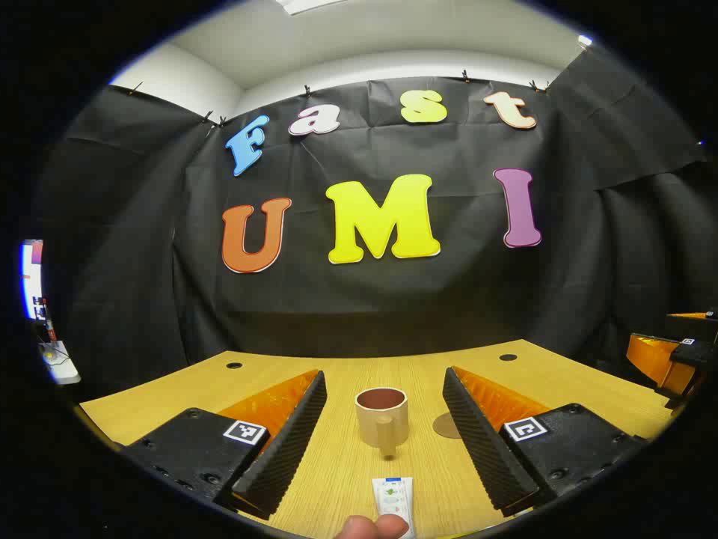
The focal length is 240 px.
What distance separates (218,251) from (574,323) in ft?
4.353

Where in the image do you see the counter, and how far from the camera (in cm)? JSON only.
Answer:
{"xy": [554, 373], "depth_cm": 34.6}

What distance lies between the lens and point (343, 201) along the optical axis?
0.742 m

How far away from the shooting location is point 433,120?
709 mm

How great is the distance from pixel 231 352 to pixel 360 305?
0.501 meters

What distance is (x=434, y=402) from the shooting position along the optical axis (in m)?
0.369

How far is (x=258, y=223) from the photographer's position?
78.7 cm

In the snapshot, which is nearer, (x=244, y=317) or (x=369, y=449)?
(x=369, y=449)

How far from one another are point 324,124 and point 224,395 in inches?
40.65

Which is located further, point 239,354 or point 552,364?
point 239,354

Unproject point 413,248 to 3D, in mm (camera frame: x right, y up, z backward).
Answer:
(160, 73, -694)

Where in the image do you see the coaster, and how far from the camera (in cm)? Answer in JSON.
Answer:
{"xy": [447, 424], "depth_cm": 28.9}

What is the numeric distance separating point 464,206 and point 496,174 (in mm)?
188

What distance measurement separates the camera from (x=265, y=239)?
2.547ft

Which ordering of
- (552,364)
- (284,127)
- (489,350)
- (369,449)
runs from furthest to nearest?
1. (284,127)
2. (489,350)
3. (552,364)
4. (369,449)

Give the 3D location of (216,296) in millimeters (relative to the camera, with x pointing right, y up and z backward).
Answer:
(-535, -109, -776)

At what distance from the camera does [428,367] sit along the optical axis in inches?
21.27

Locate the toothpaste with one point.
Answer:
[394, 503]

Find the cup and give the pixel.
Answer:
(381,419)

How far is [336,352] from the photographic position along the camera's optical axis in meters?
0.714

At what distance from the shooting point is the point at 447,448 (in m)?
0.228
